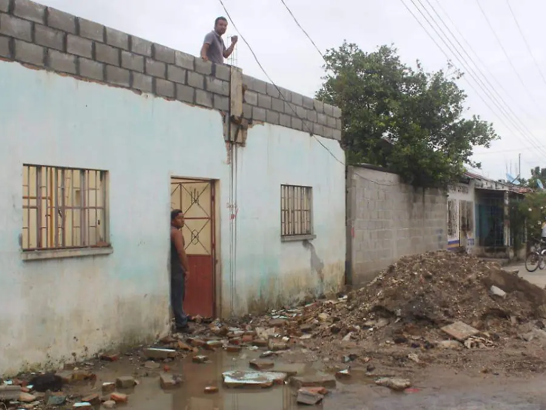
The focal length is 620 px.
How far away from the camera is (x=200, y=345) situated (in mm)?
8084

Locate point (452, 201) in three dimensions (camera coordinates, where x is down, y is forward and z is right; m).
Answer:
(-0.12, 20.68, 5.97)

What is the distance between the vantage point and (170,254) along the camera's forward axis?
28.3 ft

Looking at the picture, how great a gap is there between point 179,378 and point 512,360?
382cm

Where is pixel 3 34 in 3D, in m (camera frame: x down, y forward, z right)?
(-1.71, 6.27, -2.69)

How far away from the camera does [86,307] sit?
280 inches

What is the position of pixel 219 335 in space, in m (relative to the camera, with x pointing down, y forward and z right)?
(1.83, 8.76, -0.75)

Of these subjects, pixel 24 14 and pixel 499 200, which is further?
pixel 499 200

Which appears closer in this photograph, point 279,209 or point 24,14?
point 24,14

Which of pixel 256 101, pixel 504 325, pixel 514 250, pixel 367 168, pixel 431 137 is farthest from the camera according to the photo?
pixel 514 250

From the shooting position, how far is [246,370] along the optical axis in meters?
7.01

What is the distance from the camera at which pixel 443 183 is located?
18.3 m

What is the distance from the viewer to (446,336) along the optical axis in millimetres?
8112

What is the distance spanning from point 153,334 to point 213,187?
2.56 meters

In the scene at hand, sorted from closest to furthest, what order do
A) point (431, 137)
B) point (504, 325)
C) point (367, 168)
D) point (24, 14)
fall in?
1. point (24, 14)
2. point (504, 325)
3. point (367, 168)
4. point (431, 137)

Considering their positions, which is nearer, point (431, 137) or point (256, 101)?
point (256, 101)

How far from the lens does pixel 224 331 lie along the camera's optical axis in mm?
8762

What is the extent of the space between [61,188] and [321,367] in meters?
3.55

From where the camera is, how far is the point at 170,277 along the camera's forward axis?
8540mm

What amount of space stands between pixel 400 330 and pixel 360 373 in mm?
1687

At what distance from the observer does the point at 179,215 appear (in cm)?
880

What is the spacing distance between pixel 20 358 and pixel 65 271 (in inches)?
40.2

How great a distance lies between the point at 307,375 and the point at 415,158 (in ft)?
34.2
